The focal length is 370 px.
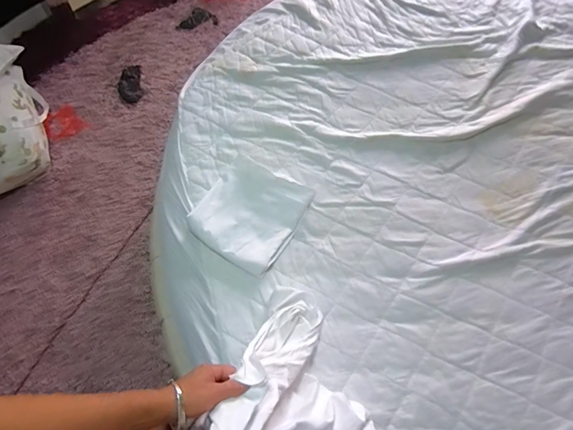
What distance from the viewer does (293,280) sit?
903 millimetres

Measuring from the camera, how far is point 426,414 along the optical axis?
786mm

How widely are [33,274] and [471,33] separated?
178.6 centimetres

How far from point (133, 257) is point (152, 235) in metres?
0.353

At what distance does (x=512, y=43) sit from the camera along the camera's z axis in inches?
49.13

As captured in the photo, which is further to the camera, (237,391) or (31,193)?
(31,193)

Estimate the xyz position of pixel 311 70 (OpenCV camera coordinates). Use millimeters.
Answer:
(74, -453, 1183)

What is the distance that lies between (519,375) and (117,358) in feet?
3.788

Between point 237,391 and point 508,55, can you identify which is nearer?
point 237,391

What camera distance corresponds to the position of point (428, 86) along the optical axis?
3.915 ft

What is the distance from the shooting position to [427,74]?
47.89 inches

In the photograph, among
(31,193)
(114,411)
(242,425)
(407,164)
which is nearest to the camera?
(114,411)

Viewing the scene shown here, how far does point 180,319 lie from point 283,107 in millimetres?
671

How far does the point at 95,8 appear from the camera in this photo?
79.45 inches

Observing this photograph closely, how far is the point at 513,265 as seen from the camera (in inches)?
37.13

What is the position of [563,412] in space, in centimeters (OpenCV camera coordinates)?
(54.7, 39.4, 80.1)

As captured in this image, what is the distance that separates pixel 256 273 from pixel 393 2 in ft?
3.538

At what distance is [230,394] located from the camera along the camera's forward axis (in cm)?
51.3

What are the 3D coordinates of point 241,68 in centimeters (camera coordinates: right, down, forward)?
(-14.7, -46.7, 118.1)

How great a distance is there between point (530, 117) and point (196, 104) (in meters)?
0.964

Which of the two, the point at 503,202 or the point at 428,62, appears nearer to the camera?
the point at 503,202

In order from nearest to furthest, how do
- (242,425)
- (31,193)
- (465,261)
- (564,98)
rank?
(242,425) < (465,261) < (564,98) < (31,193)

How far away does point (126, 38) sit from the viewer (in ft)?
6.373
